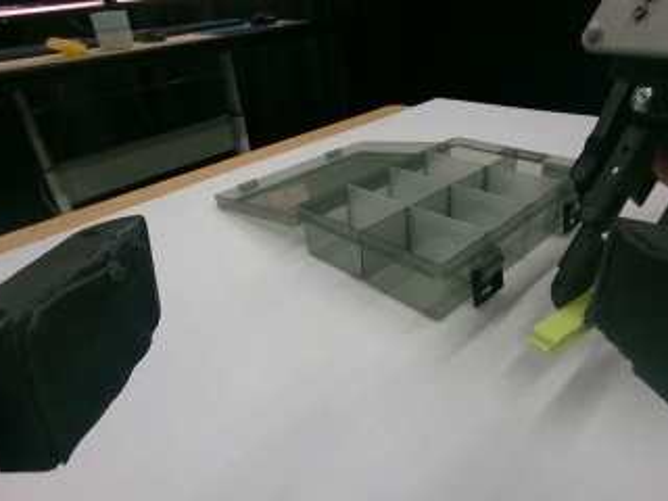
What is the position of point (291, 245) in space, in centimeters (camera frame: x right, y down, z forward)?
(-3.4, -0.4, 37.0)

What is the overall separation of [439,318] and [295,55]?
77.75 inches

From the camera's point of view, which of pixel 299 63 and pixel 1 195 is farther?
pixel 299 63

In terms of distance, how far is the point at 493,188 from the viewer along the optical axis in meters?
0.37

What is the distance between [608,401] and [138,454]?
0.720 ft

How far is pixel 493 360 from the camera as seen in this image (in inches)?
9.40

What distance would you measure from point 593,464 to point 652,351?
0.463 feet

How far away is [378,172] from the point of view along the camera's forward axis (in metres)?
0.38

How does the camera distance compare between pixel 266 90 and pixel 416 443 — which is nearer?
pixel 416 443

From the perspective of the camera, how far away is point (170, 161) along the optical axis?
1.84 m

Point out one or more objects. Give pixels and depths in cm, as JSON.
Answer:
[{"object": "strip", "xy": [560, 326], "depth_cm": 20.6}, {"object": "box", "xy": [422, 224], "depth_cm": 30.8}]

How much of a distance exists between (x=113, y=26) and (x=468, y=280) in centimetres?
134.2

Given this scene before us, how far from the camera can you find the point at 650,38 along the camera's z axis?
0.17 m

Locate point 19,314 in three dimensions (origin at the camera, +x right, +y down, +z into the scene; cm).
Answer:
(-4.0, 0.8, 5.8)

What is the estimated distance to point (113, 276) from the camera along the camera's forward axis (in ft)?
0.24

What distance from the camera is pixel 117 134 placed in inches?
69.34

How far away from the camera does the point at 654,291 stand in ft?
0.23
